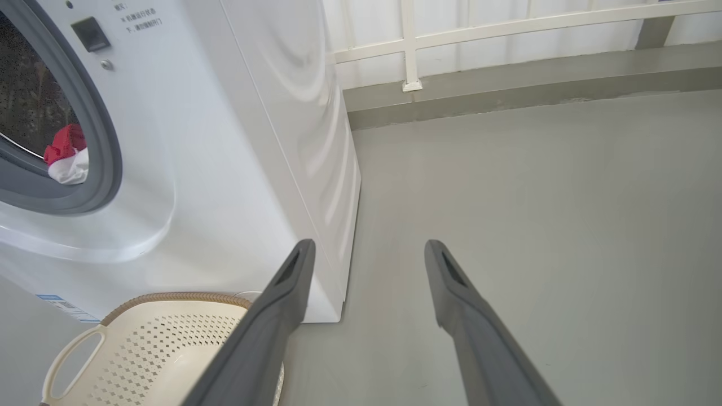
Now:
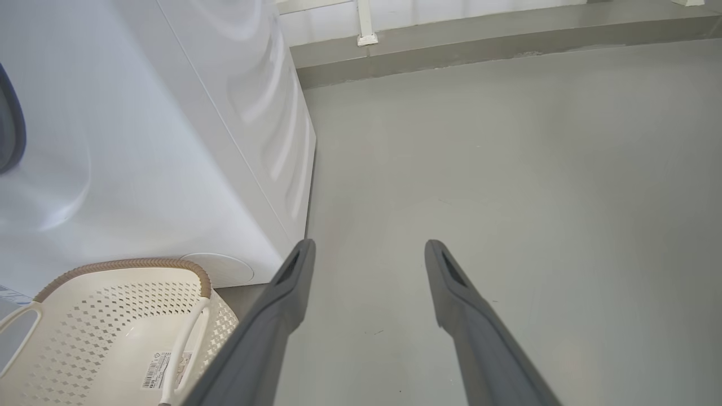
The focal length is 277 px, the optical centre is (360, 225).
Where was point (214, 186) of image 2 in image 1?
[279, 234]
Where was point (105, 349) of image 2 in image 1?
[154, 374]
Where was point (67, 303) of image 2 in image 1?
[128, 327]
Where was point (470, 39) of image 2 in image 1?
[515, 85]
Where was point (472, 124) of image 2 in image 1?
[518, 170]
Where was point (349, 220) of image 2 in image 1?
[392, 262]
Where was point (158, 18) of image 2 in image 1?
[252, 91]
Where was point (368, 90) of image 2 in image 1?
[411, 133]
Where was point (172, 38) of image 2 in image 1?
[261, 107]
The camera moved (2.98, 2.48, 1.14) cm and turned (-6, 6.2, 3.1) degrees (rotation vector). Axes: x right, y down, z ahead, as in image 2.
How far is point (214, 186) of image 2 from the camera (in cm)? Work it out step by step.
Match in image 1: (279, 234)
Lens distortion: small
Corrected for the turn = (279, 234) rotated by (6, -6.2, -3.1) degrees = (245, 210)
Shift in x = 245 − 214 = 31 px
Pixels from centre = 245 − 360 = -115 px
Depth = (focal length × move right − pixels from centre × move ahead) / shift = (277 × 2.98 − (-115) × 1.14) / 31 = (825.46 − (-131.1)) / 31 = 956.56 / 31 = 30.9 cm
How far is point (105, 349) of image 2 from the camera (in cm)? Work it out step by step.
Match in image 1: (154, 374)
Lens distortion: too large to triangulate
Depth ≈ 45.5 cm
